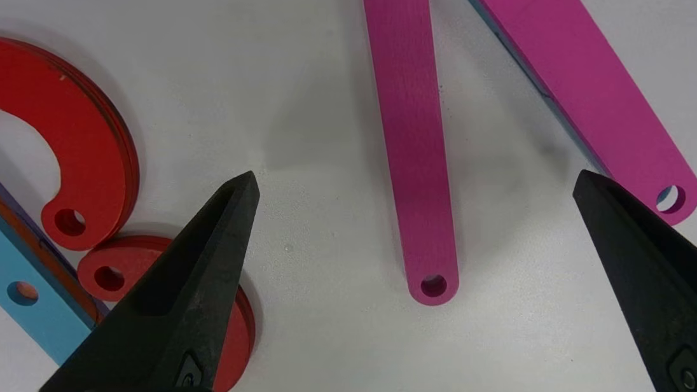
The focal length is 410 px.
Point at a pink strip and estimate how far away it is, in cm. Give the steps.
Location: (426, 162)
Edges: (385, 142), (442, 134)
Span in the image = sqrt((442 - 385)^2 + (142 - 134)^2) = 58 px
Physical span ≈ 1.8 cm
Depth = focal length * physical span / span in the image = 410 * 1.8 / 58 = 12.7 cm
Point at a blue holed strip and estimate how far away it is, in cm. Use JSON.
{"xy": [510, 48], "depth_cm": 12.0}
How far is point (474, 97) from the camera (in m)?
0.128
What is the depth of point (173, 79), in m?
0.124
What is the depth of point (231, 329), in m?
0.146
